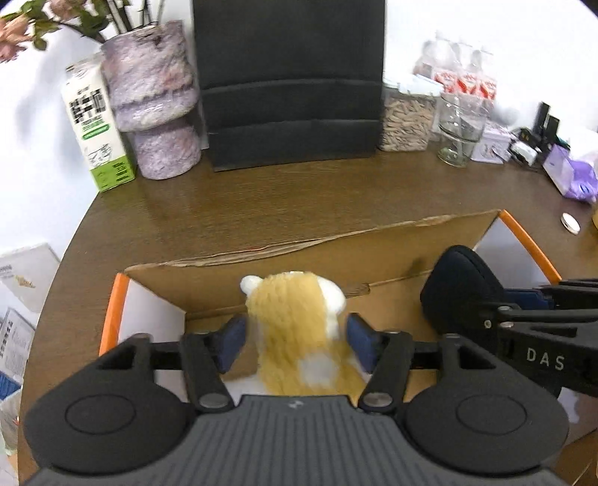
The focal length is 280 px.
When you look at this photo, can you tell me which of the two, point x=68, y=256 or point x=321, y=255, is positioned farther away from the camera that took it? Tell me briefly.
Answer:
My answer is point x=68, y=256.
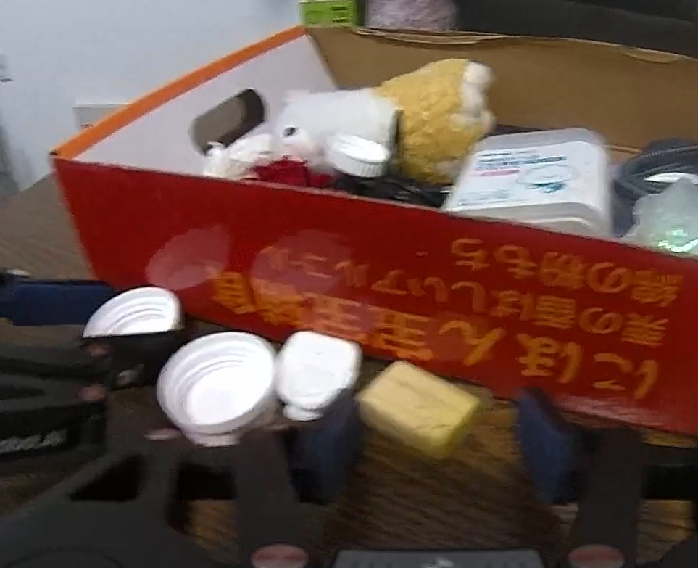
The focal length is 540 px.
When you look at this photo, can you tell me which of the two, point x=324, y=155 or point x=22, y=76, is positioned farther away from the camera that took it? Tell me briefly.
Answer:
My answer is point x=22, y=76.
